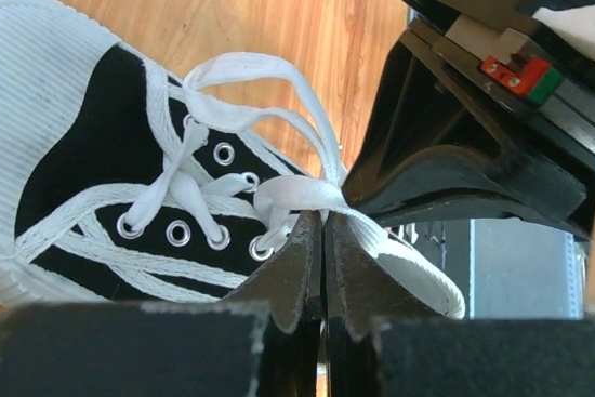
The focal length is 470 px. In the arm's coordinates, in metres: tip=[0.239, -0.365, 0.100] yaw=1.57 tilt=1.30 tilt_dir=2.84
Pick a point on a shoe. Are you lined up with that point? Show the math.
Shoe: at (73, 180)
Where the gripper would land, going straight down: (324, 215)
Error right in the image ≈ -0.059 m
Error up in the image ≈ 0.008 m
Image right, in the arm's axes = (cos(yaw), sin(yaw)) = (cos(1.57), sin(1.57)) = (0.001, 1.000)
Image up, in the arm's axes = (-sin(yaw), cos(yaw)) = (-1.000, 0.001)
Move = error right * image right + error up * image up = -0.059 * (0.001, 1.000) + 0.008 * (-1.000, 0.001) = (-0.008, -0.059) m
Target = tip + move = (0.239, -0.365) + (-0.008, -0.059) = (0.231, -0.424) m
Distance to move = sqrt((-0.008)^2 + (-0.059)^2) = 0.060 m
Lined up (within 0.02 m)? 0.060 >= 0.02, so no
